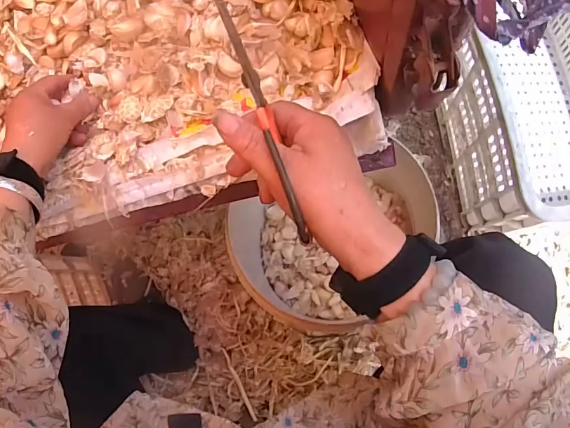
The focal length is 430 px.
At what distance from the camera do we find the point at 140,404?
1.236 feet

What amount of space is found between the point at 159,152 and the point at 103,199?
7.0 centimetres

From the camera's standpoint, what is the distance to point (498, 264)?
33.0 cm

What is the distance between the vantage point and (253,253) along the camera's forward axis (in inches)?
27.48

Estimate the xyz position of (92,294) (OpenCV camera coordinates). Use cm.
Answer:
(-33.8, 14.1, 70.2)

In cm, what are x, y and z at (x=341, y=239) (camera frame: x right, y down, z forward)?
(3.4, 1.5, 25.5)

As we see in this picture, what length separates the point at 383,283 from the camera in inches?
10.04

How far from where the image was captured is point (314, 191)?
0.826 ft

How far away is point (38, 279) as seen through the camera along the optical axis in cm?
26.6

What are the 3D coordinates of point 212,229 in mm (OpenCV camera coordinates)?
(-122, 26, 726)

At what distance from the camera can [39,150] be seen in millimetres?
314

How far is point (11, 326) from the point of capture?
0.237m

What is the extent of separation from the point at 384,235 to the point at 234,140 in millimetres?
107

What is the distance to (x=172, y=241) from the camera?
2.355ft
